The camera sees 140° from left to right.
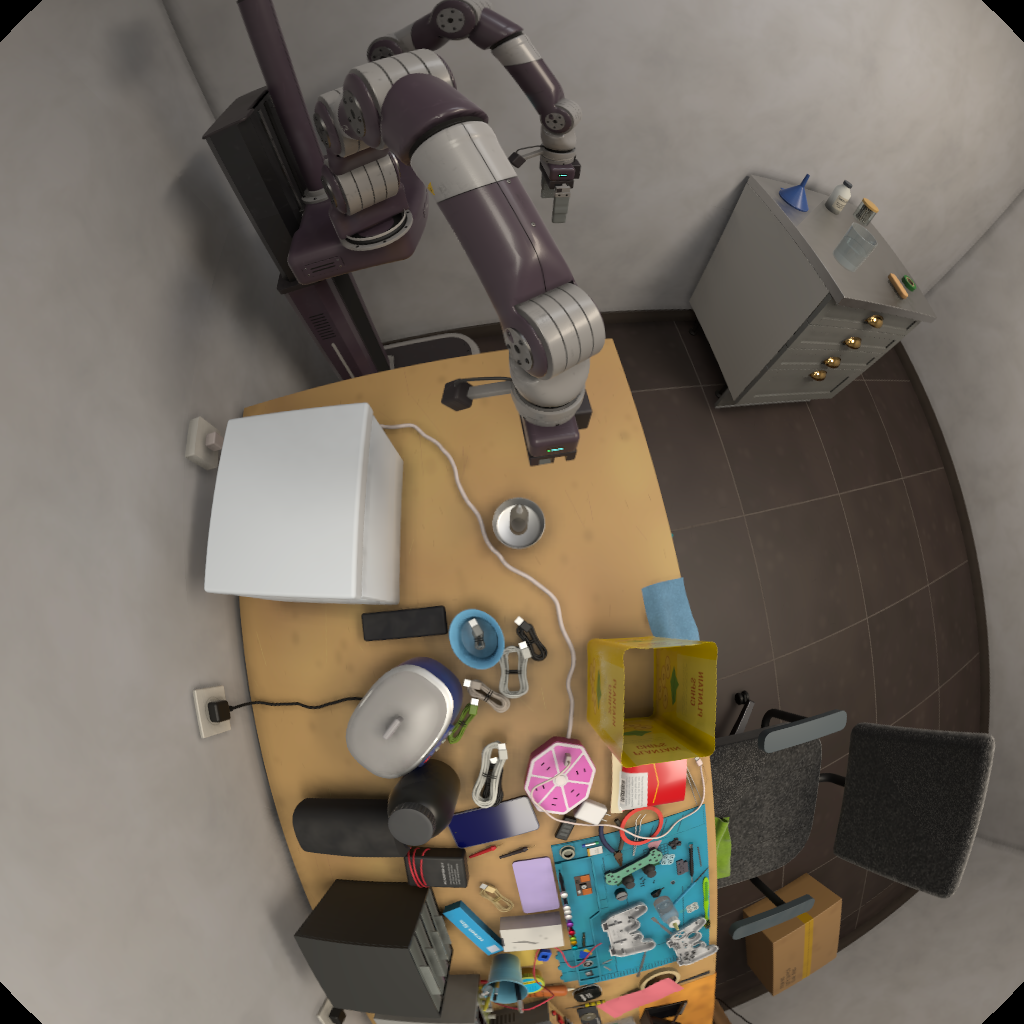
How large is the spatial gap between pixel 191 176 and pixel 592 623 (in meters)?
1.259

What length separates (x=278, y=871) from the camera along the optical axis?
0.512 meters

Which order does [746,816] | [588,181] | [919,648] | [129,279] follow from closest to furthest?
1. [129,279]
2. [746,816]
3. [588,181]
4. [919,648]

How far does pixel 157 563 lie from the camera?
1.616 ft

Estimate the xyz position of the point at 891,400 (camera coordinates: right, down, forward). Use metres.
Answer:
(2.243, -0.659, 1.692)

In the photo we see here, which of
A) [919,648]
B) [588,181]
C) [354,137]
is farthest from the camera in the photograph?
[919,648]

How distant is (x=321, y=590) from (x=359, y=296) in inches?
35.90

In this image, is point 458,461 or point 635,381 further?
point 635,381

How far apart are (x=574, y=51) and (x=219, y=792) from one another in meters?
1.725

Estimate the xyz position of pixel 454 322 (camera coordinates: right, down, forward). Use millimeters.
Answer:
(-238, -783, 1601)

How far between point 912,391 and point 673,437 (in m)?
1.962

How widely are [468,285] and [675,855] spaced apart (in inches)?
70.41

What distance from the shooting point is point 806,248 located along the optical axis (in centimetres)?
84.1

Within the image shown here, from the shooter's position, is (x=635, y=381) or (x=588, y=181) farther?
(x=635, y=381)

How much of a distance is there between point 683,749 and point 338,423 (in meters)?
0.645

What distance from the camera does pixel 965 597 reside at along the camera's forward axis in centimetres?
138.9

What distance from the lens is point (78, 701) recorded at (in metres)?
0.271

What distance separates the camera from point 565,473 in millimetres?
764

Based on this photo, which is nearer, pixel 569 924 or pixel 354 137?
pixel 354 137

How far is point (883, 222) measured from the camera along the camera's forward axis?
0.993 meters

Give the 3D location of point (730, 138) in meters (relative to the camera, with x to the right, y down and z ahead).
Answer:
(0.676, -1.155, 0.798)

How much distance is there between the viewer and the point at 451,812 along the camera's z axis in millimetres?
508

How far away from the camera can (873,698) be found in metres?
1.295
